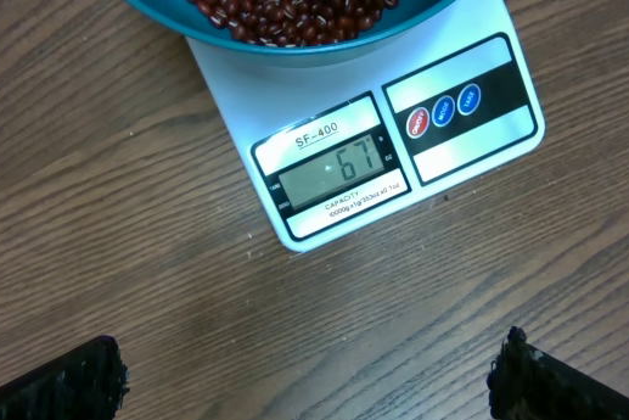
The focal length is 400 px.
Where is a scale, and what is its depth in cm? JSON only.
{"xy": [361, 133], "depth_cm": 20.2}
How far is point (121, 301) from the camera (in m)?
0.226
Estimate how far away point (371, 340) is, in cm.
22.8
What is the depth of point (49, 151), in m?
0.222
